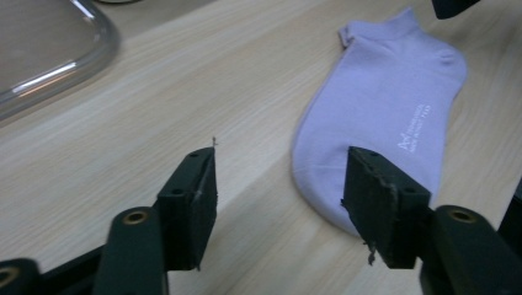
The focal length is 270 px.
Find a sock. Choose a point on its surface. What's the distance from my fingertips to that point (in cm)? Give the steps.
Where the fingertips would meet: pixel (283, 165), depth ≈ 11.4 cm
Sock: pixel (379, 107), depth ≈ 18.1 cm
Forward = object depth − fingertip depth = 18.1 − 11.4 = 6.7 cm
Right of the fingertips ≈ 7.1 cm
Down from the fingertips ≈ -3.5 cm
Distance = √(forward² + right² + down²) = √(6.7² + 7.1² + (-3.5)²) = 10.4 cm
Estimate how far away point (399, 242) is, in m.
0.067
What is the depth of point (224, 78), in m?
0.171
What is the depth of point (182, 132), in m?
0.146
